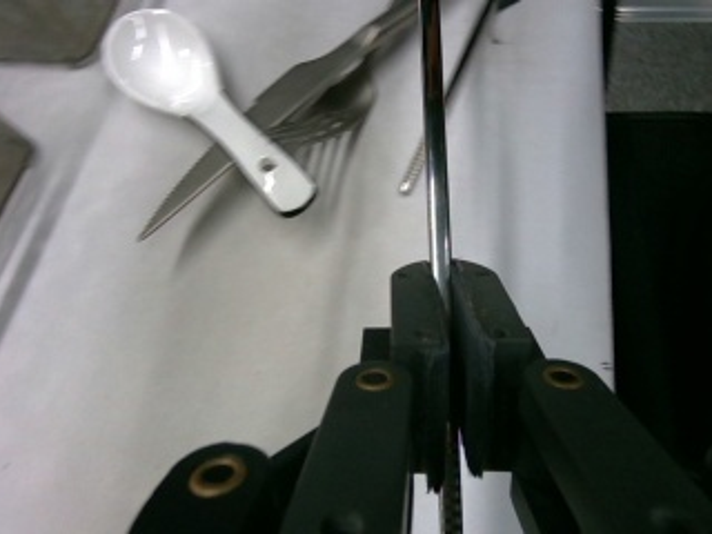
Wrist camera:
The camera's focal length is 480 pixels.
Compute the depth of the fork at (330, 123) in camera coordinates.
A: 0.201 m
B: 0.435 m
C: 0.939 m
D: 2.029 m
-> A
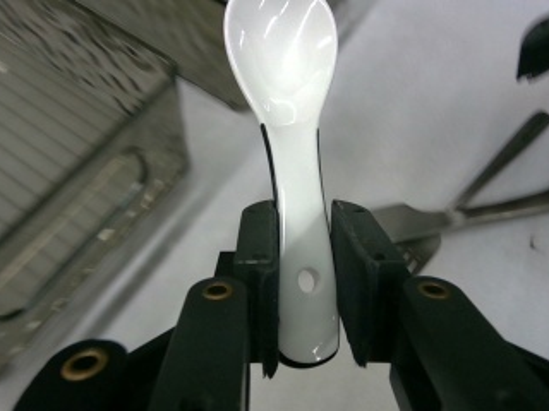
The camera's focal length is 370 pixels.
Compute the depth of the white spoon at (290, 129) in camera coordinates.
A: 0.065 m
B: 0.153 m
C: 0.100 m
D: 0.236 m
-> C
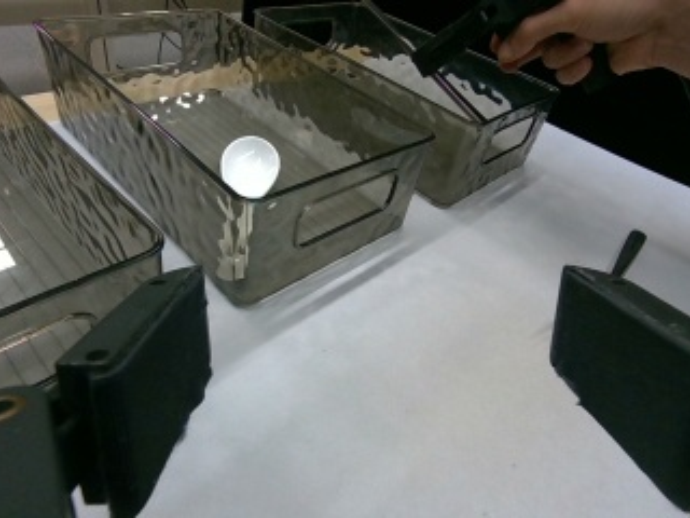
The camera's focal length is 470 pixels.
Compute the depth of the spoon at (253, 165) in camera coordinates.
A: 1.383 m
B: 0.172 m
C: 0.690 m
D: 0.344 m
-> D
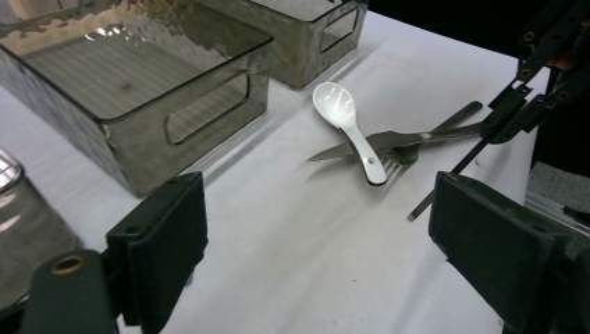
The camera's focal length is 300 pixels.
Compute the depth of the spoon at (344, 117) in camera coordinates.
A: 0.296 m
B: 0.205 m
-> A
